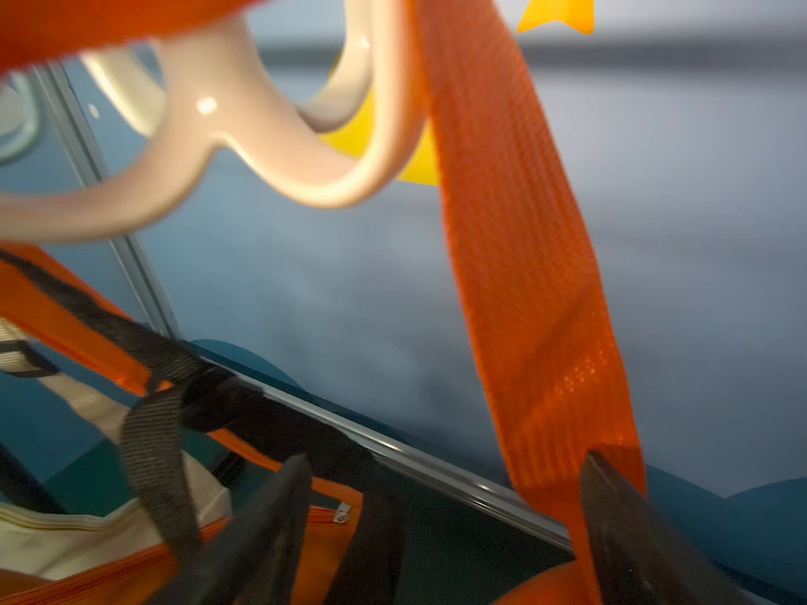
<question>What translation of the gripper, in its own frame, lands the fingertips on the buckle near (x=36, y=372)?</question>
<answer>Left: 24.5 cm, then down: 4.4 cm, then forward: 9.8 cm</answer>
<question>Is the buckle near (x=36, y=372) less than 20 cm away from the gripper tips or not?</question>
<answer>No</answer>
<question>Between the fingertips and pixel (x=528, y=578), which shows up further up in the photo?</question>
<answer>The fingertips</answer>
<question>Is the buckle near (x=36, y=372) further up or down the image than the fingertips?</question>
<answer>Up</answer>
